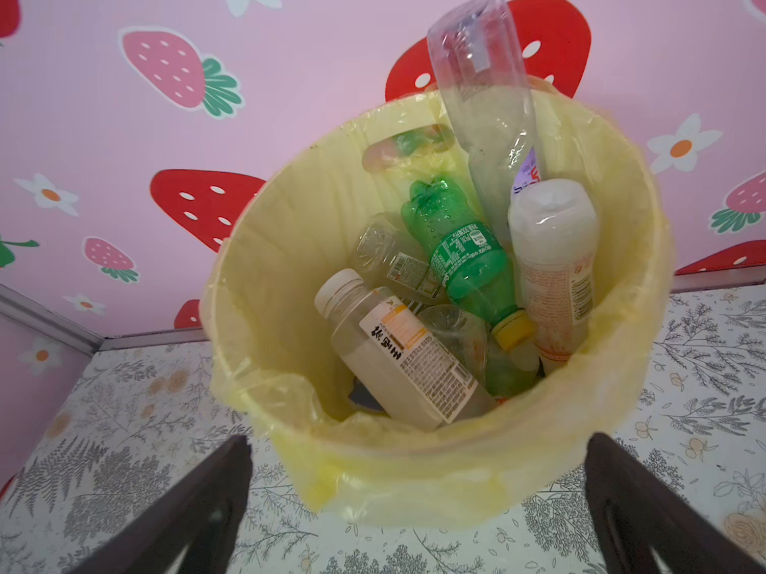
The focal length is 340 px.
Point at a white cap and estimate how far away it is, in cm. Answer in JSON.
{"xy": [344, 277], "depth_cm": 27.7}
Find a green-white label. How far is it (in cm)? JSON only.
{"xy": [470, 241], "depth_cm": 28.3}
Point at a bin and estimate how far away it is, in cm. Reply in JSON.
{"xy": [374, 470], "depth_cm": 13.3}
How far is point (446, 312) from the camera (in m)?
0.305
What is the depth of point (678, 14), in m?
0.261
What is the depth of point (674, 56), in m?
0.283
